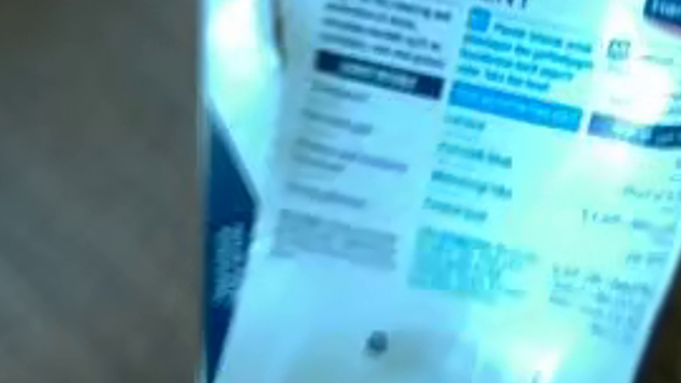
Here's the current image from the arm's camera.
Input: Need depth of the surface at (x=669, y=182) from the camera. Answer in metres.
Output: Somewhere near 0.106 metres.
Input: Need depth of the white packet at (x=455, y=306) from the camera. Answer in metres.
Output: Somewhere near 0.111 metres.
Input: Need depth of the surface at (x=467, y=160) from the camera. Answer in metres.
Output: Somewhere near 0.113 metres.
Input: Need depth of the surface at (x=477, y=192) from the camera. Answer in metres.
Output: Somewhere near 0.112 metres.
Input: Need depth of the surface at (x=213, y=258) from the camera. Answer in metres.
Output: Somewhere near 0.122 metres.
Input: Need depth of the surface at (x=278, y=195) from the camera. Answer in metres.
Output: Somewhere near 0.119 metres.
